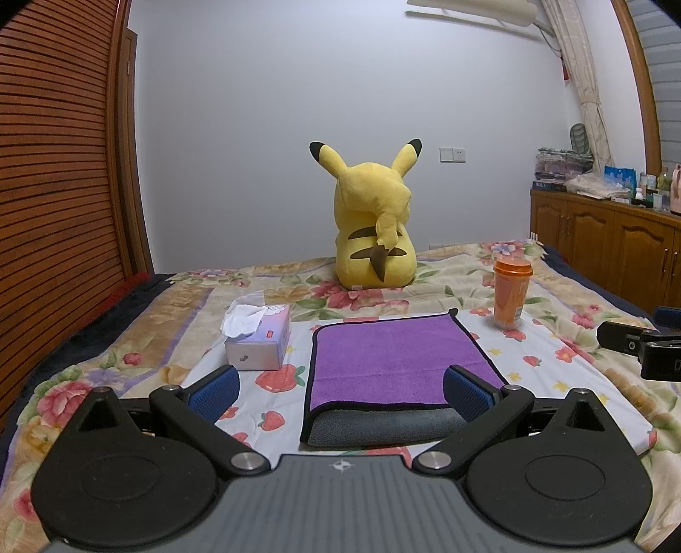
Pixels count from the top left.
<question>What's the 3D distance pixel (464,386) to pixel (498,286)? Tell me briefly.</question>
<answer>Measured point to point, pixel (464,386) and pixel (498,286) are 52.3 cm apart.</answer>
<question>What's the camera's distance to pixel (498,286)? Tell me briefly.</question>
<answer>The z-distance from the camera to pixel (498,286) is 56.9 cm.</answer>
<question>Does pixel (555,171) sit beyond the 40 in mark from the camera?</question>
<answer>Yes.</answer>
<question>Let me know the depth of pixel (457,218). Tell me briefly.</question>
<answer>The range from the camera to pixel (457,218) is 185.8 cm.</answer>
